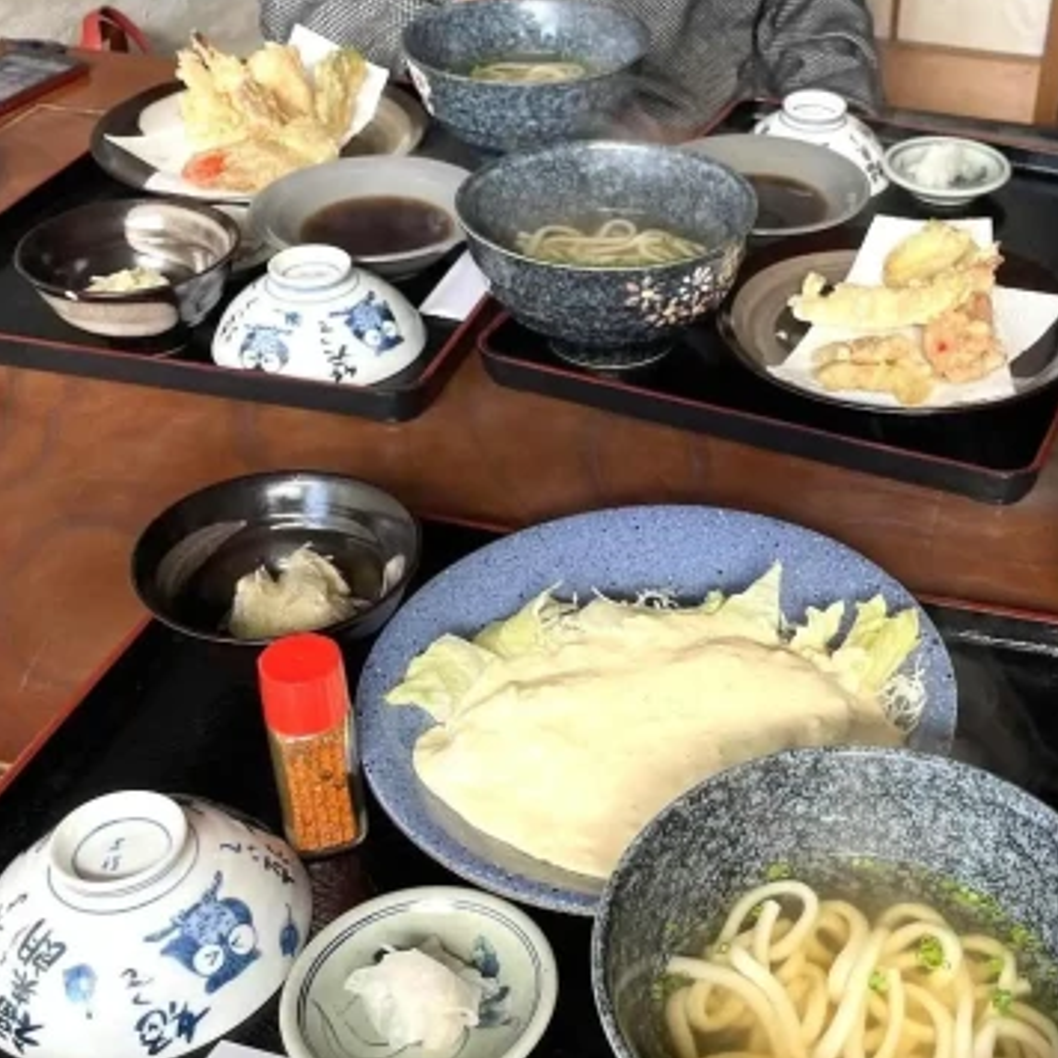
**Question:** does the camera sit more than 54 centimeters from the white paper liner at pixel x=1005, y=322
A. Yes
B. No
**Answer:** A

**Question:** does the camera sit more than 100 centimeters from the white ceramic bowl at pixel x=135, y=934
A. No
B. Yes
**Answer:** A

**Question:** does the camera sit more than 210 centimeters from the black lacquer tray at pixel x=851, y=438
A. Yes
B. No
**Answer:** B

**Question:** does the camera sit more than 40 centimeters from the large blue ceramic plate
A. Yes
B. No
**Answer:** A

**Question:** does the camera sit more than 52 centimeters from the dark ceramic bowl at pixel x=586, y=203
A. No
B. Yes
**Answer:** B

